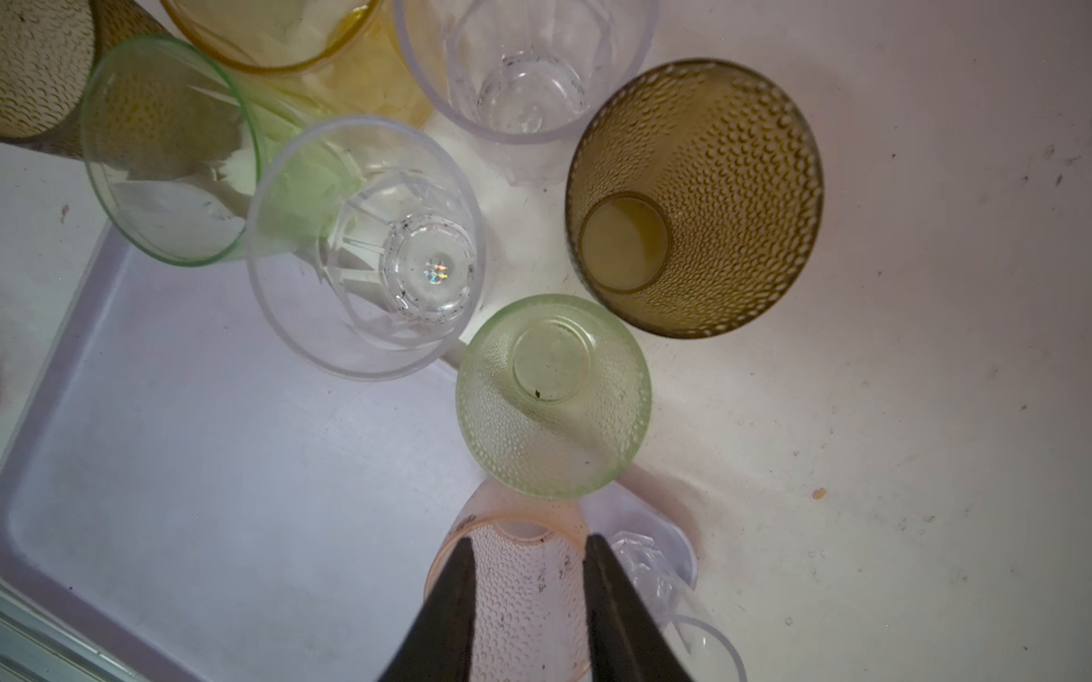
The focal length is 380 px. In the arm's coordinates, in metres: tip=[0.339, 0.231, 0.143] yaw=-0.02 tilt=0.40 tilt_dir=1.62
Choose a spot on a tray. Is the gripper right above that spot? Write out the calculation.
Tray: pixel (233, 495)
Spot straight below the gripper: (535, 463)
Error right in the image ≈ -0.191 m
Error up in the image ≈ -0.052 m
Image right, in the arm's axes = (cos(yaw), sin(yaw)) = (cos(-0.02), sin(-0.02)) = (1.000, -0.020)
Image up, in the arm's axes = (-sin(yaw), cos(yaw)) = (0.020, 1.000)
Move = error right × image right + error up × image up = -0.191 × (1.000, -0.020) + (-0.052) × (0.020, 1.000) = (-0.192, -0.048) m
Target = tip + move = (0.339, 0.231) + (-0.192, -0.048) = (0.147, 0.183) m
Distance to move = √((-0.192)² + (-0.048)²) = 0.198 m
Lined up (within 0.02 m)? 0.198 ≥ 0.02, so no
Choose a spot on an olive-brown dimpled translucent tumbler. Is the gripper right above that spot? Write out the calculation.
Olive-brown dimpled translucent tumbler: pixel (669, 252)
Spot straight below the gripper: (535, 463)
Error right in the image ≈ 0.071 m
Error up in the image ≈ 0.088 m
Image right, in the arm's axes = (cos(yaw), sin(yaw)) = (cos(-0.02), sin(-0.02)) = (1.000, -0.020)
Image up, in the arm's axes = (-sin(yaw), cos(yaw)) = (0.020, 1.000)
Move = error right × image right + error up × image up = 0.071 × (1.000, -0.020) + 0.088 × (0.020, 1.000) = (0.073, 0.087) m
Target = tip + move = (0.339, 0.231) + (0.073, 0.087) = (0.412, 0.318) m
Distance to move = √(0.073² + 0.087²) = 0.114 m
Lined up (within 0.02 m)? 0.114 ≥ 0.02, so no
